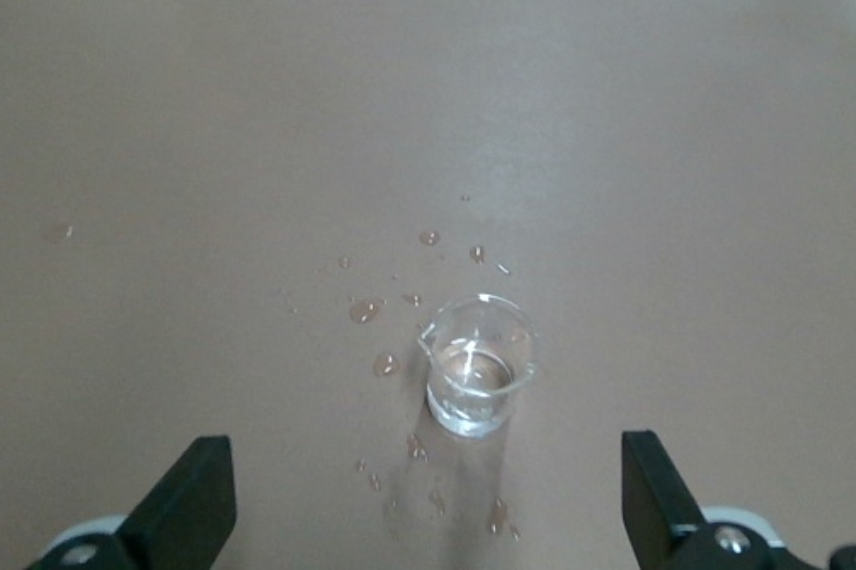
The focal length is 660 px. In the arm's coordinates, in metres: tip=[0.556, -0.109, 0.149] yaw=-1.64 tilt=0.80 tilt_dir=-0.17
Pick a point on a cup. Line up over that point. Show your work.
Cup: at (479, 342)
Spot straight below the gripper: (409, 567)
Gap right in the image ≈ 0.033 m
Gap up in the image ≈ 0.110 m
Image right, in the arm's axes = (cos(yaw), sin(yaw)) = (cos(-1.64), sin(-1.64)) = (-0.069, -0.998)
Image up, in the arm's axes = (-sin(yaw), cos(yaw)) = (0.998, -0.069)
Move = gap right × image right + gap up × image up = 0.033 × (-0.069, -0.998) + 0.110 × (0.998, -0.069) = (0.108, -0.041) m
New position = tip + move = (0.556, -0.109) + (0.108, -0.041) = (0.664, -0.150) m
Distance to move = √(0.108² + (-0.041)²) = 0.116 m
Lined up before the move (within 0.02 m)? 0.116 ≥ 0.02, so no
